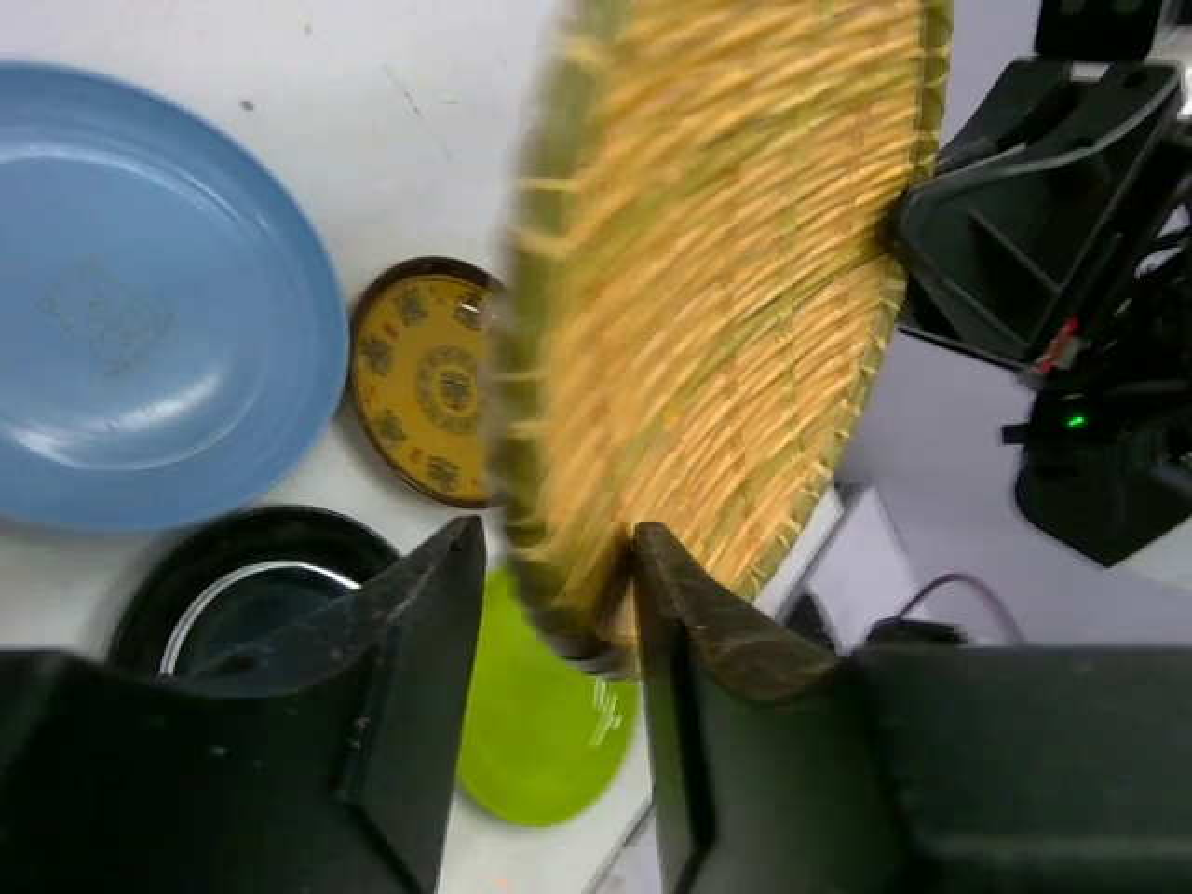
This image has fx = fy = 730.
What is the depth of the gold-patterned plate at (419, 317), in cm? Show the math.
Physical size ≈ 13.7 cm
Edge pixels: (416, 488), (428, 257)
Size in the image = √((428 − 416)² + (488 − 257)²) = 231 px
Depth = focal length × physical size / size in the image = 730 × 13.7 / 231 = 43.3 cm
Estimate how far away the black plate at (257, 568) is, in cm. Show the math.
Physical size ≈ 11.3 cm
Edge pixels: (112, 642), (356, 521)
Size in the image = √((356 − 112)² + (642 − 521)²) = 272 px
Depth = focal length × physical size / size in the image = 730 × 11.3 / 272 = 30.3 cm
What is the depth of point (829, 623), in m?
0.67
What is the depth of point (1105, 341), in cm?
30.0
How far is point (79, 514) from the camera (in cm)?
28.1
